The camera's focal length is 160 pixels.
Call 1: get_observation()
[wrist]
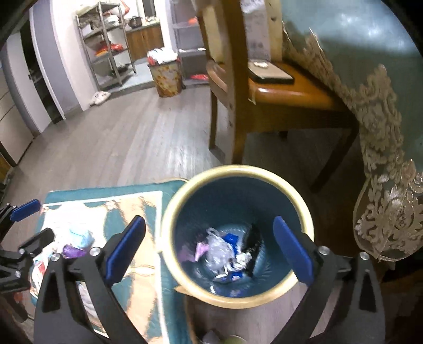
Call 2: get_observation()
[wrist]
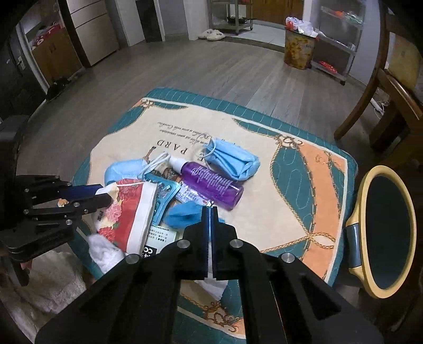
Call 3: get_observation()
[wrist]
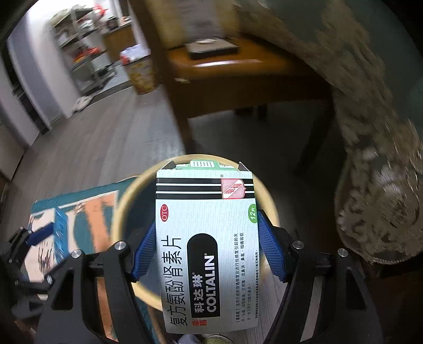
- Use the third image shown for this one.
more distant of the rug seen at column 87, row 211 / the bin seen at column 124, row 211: rug
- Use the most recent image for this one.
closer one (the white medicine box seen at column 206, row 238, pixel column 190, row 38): white medicine box seen at column 206, row 238
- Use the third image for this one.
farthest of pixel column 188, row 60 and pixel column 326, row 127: pixel column 326, row 127
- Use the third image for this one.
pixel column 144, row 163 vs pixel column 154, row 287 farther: pixel column 144, row 163
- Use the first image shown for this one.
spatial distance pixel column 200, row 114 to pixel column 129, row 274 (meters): 0.89
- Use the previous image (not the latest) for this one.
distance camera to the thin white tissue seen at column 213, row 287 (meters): 0.16
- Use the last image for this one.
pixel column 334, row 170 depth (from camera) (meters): 0.52
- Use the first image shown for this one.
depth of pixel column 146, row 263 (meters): 0.24
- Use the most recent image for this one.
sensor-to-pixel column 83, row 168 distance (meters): 0.71
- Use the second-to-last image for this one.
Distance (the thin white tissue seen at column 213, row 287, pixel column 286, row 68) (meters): 1.24
